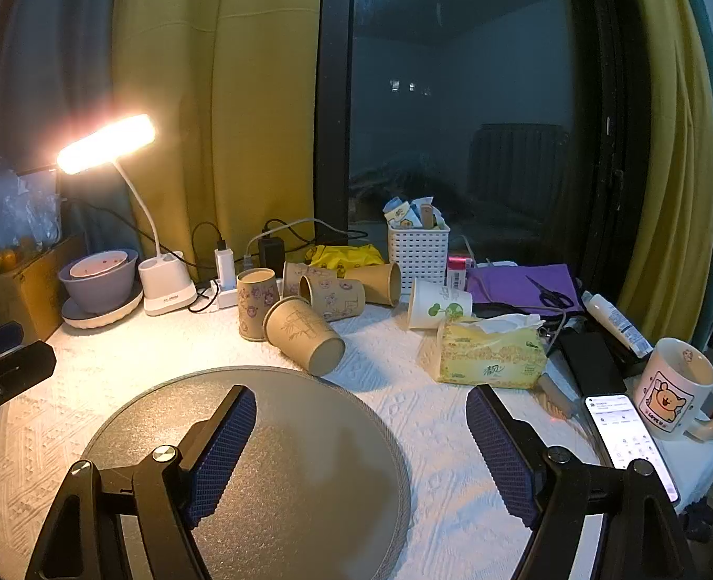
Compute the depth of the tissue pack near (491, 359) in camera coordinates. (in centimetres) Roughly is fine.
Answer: 32
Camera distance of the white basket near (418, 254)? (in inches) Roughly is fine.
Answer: 21
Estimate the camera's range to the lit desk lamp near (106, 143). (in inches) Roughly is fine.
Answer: 12
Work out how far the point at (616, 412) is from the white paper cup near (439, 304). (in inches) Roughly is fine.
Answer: 11
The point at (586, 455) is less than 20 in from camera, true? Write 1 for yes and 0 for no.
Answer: 1
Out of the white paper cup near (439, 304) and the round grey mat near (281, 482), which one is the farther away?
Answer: white paper cup
